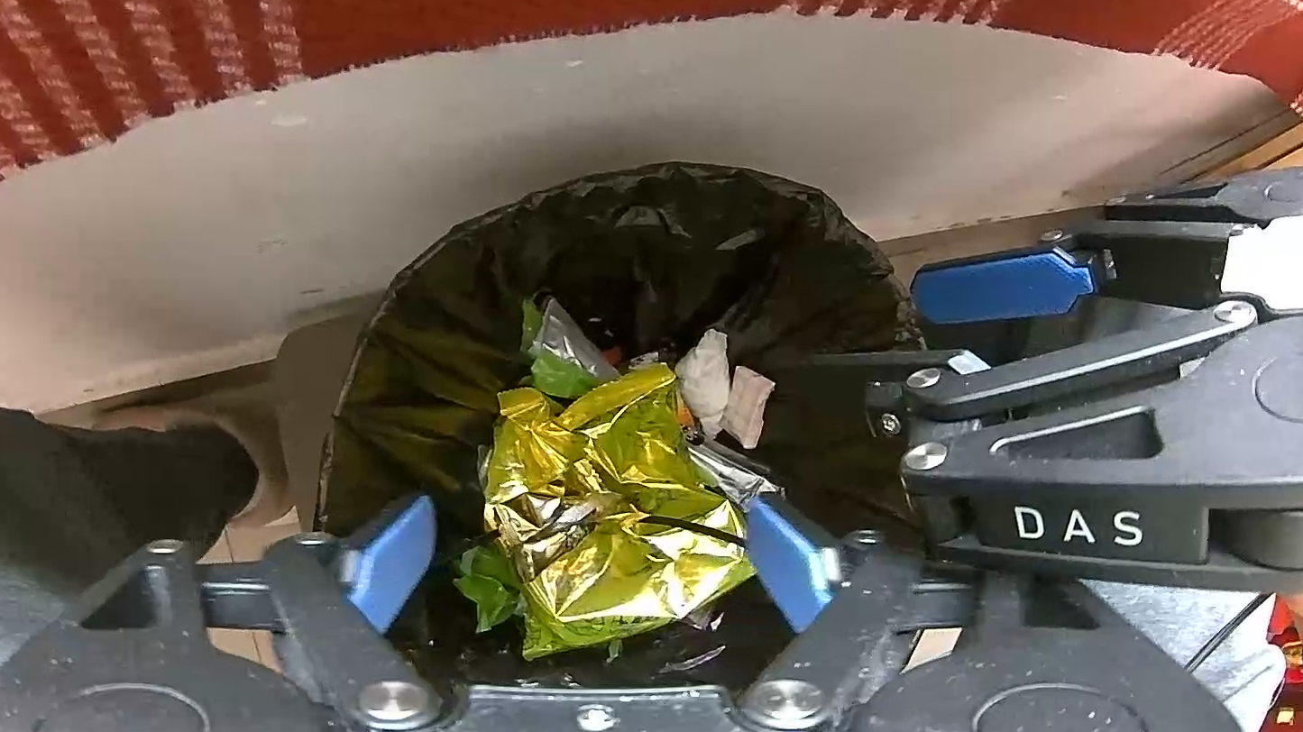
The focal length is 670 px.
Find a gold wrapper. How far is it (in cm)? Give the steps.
Location: (610, 528)
Edge pixels: (497, 534), (700, 475)
Size in pixels = sqrt((700 - 497)^2 + (534 - 475)^2) = 211 px
True size ≈ 11.2 cm
Distance = focal length * true size / size in pixels = 670 * 11.2 / 211 = 35.6 cm
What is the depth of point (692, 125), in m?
0.33
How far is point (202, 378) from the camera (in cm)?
51.6
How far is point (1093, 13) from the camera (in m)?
0.17
